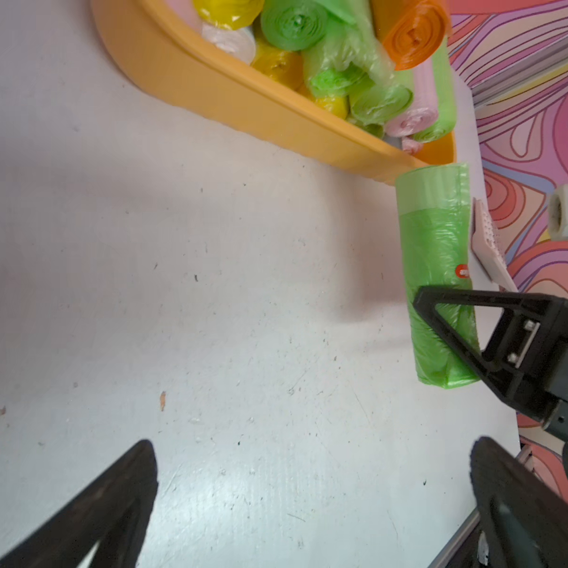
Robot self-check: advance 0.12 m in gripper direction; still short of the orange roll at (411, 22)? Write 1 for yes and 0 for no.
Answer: 1
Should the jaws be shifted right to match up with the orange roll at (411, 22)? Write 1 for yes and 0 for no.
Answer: 1
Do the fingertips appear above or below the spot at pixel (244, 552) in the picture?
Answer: above
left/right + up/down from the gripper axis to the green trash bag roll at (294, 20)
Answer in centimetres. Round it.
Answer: 1 to the left and 13 up
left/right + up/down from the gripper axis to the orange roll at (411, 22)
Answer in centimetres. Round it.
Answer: 6 to the right and 13 up
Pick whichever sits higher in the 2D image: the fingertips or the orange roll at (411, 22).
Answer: the orange roll at (411, 22)
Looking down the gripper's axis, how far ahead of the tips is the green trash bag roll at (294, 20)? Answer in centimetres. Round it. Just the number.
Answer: 17
